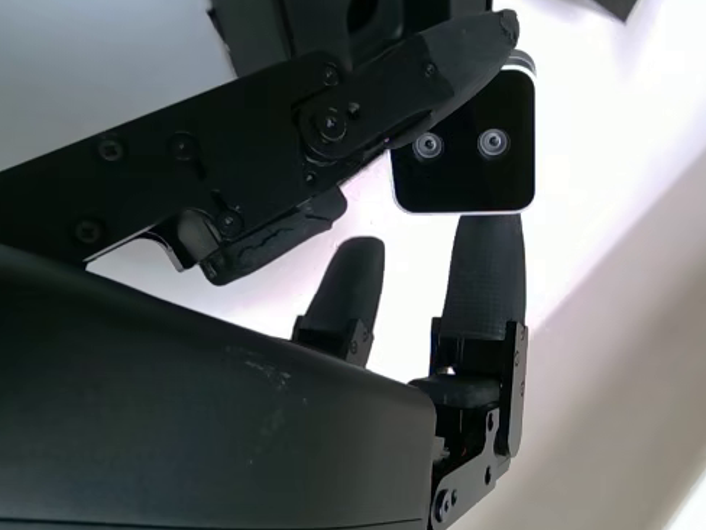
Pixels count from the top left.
I need to know which of the spot at (301, 139) and the spot at (549, 285) is farther from the camera. Answer: The spot at (549, 285).
Give me the direct distance from the spot at (549, 285) to the spot at (301, 139). Give it in millimetres. No need to be exact. Answer: 641mm.
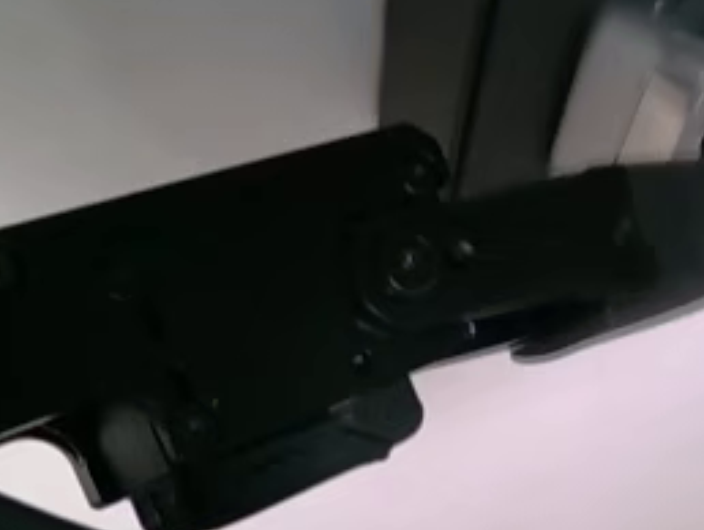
I need to know which of the spot at (214, 36) and the spot at (536, 473) is farther from the camera. Answer: The spot at (536, 473).
Give me the direct distance from the spot at (538, 473) to the spot at (214, 36). Give it in millimetres. No need to be exact. Answer: 307mm.
